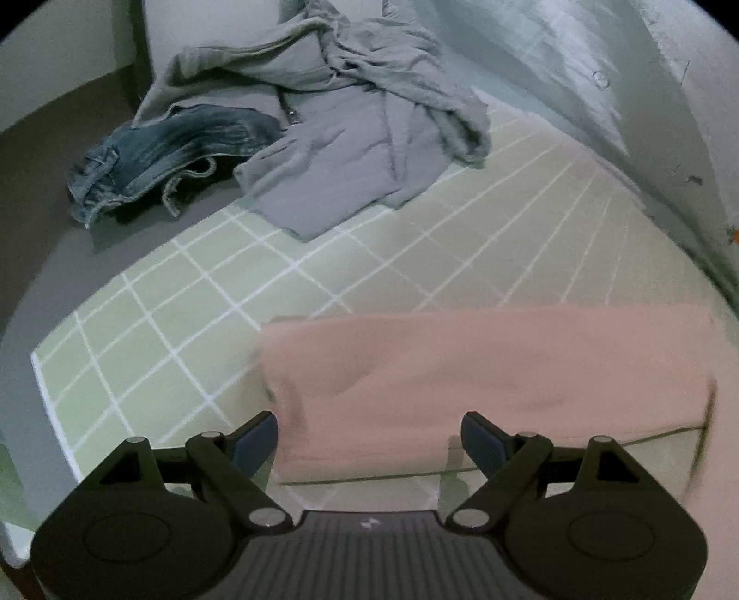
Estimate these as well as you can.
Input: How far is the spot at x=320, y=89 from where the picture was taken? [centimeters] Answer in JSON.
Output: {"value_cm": 29.0}
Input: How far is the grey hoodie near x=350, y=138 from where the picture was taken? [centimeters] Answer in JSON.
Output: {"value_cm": 27.7}
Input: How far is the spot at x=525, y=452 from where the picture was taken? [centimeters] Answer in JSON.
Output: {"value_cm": 8.5}
